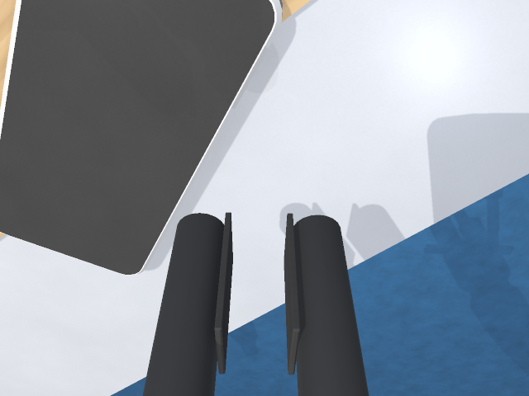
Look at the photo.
The phone located at <118, 117> has a depth from the camera of 15.2 cm.
The camera sees point <79, 225> at a depth of 18.7 cm.
The z-distance from the camera to point <123, 170> is 16.7 cm.
The camera sees point <1, 302> at a depth of 24.7 cm.
Between point <143, 196> and point <110, 259>, the one more in the foreground is point <143, 196>.
Of point <153, 312> and point <144, 196>, the camera is farther from point <153, 312>.
Taking depth into account, the phone located at <118, 117> and point <143, 196> are 3.5 cm apart.
